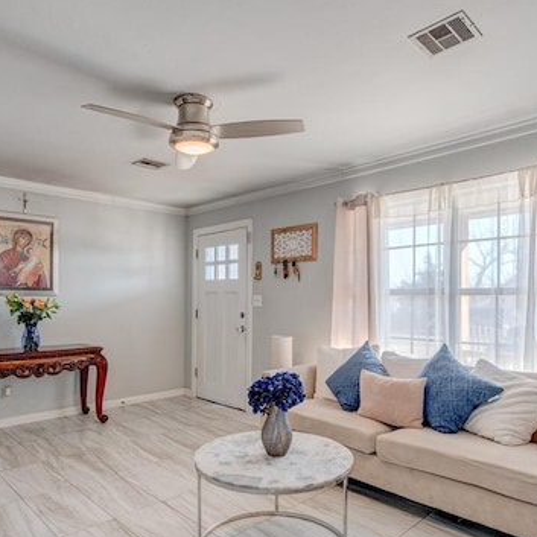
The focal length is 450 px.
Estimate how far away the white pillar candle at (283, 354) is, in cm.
416.8
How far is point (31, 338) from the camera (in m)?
4.168
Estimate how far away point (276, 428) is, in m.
2.182
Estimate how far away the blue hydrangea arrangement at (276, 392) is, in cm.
218.8
